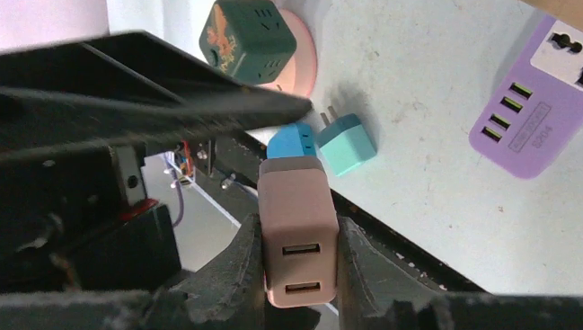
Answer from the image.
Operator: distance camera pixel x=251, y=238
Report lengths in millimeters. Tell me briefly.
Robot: 116 mm or so.
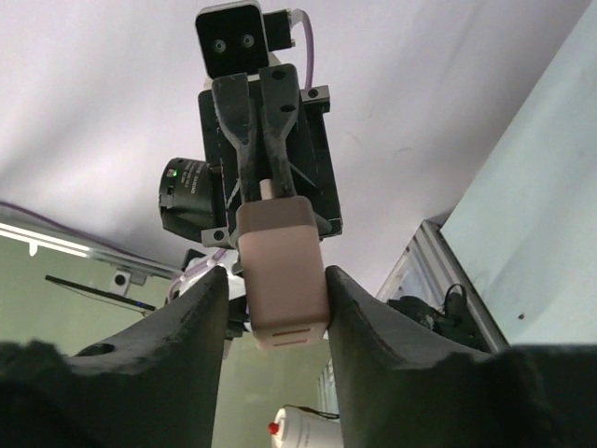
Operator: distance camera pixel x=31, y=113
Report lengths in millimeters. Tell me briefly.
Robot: 702 mm or so.
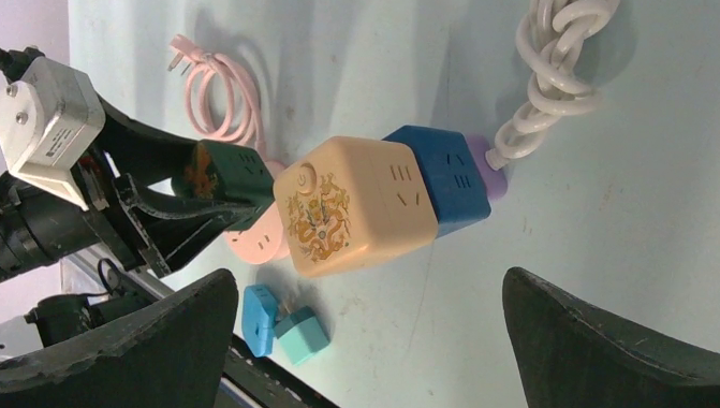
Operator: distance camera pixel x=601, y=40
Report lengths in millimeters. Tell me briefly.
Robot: 270 mm or so.
